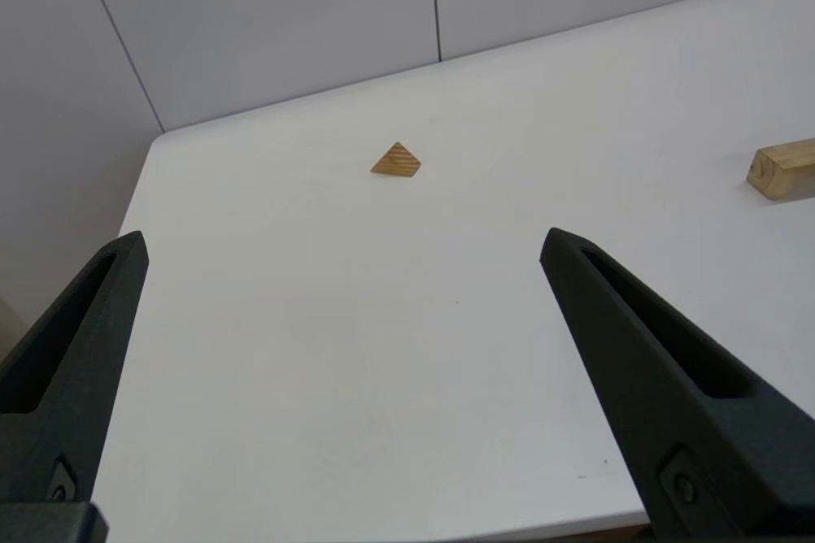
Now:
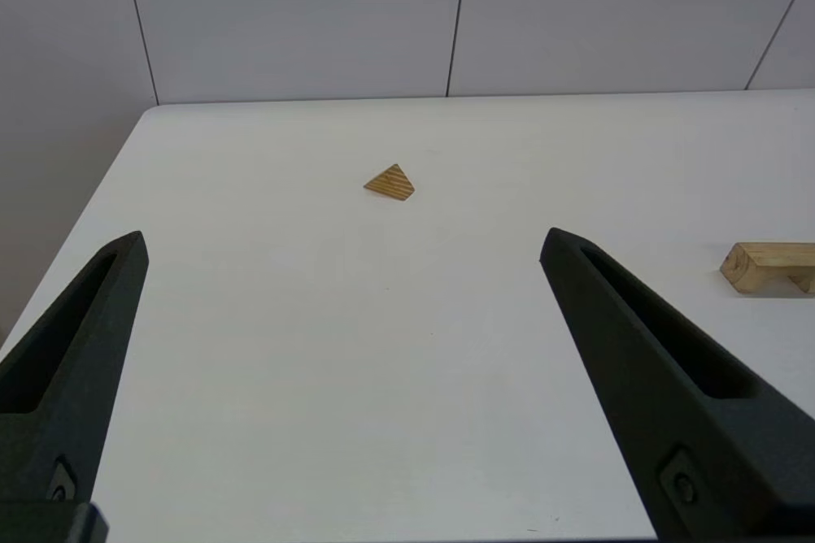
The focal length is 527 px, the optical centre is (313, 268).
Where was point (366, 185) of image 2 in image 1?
[372, 169]
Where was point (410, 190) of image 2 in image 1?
[416, 165]
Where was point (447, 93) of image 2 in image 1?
[440, 56]
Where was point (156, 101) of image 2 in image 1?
[161, 128]
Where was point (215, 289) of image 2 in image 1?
[245, 300]
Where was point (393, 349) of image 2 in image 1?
[421, 325]
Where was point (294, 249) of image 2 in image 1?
[312, 246]
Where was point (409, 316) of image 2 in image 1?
[432, 290]
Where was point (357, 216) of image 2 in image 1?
[368, 202]
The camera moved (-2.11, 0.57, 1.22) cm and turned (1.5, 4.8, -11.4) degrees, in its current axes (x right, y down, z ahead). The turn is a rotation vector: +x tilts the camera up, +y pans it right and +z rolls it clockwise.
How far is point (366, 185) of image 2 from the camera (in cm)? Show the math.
Same point in image 1: (372, 169)
Lens distortion: small
Corrected for the turn = (372, 169) rotated by (-1.5, -4.8, 11.4) degrees = (345, 193)
Parallax in x = 345 - 366 = -21 px
Pixels from centre = 345 - 313 = 32 px
Depth = (focal length × move right - pixels from centre × move ahead) / parallax = (527 × (-2.11) - 32 × 1.22) / (-21) = (-1111.97 - 39.04) / (-21) = -1151.01 / (-21) = 54.8 cm
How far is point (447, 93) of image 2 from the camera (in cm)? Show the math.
Same point in image 1: (440, 56)
Lens distortion: small
Corrected for the turn = (440, 56) rotated by (-1.5, -4.8, 11.4) degrees = (430, 100)
Parallax in x = 430 - 447 = -17 px
Pixels from centre = 430 - 313 = 117 px
Depth = (focal length × move right - pixels from centre × move ahead) / parallax = (527 × (-2.11) - 117 × 1.22) / (-17) = (-1111.97 - 142.74) / (-17) = -1254.71 / (-17) = 73.8 cm
